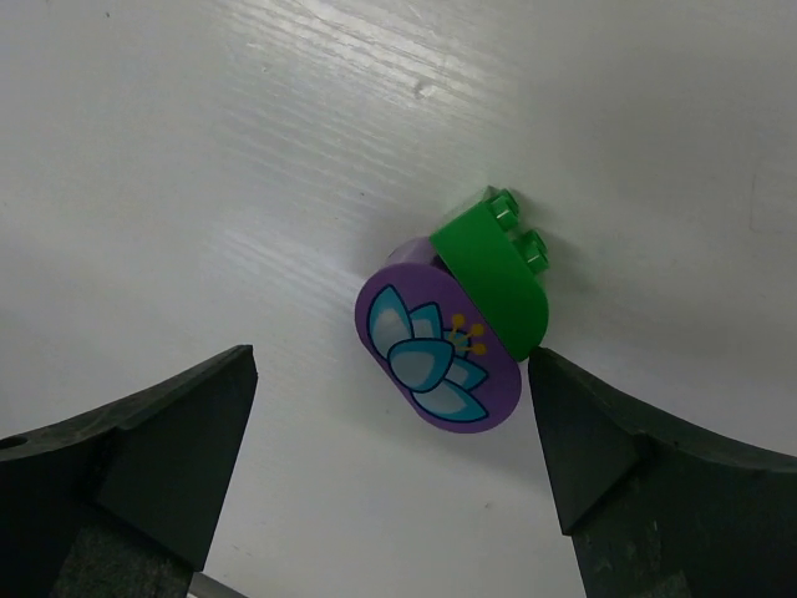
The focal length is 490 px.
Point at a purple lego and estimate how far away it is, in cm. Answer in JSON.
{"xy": [430, 339], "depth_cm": 15.1}
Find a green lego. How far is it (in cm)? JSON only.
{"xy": [496, 261], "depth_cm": 13.8}
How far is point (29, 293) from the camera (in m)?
0.227
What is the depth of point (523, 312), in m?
0.142
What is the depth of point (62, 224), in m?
0.208
